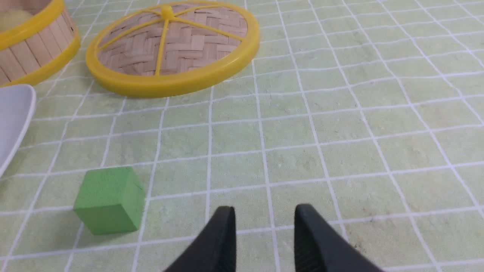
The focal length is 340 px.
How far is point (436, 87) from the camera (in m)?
0.343
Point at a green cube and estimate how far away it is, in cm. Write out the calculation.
Location: (109, 200)
Opposite edges: (73, 204), (145, 198)
Size in pixels = √((145 − 73)² + (204 − 198)²) = 72 px
Real size ≈ 5.2 cm
Depth = focal length × real size ÷ size in pixels = 340 × 5.2 ÷ 72 = 24.6 cm
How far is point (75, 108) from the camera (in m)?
0.380
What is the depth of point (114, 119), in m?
0.359
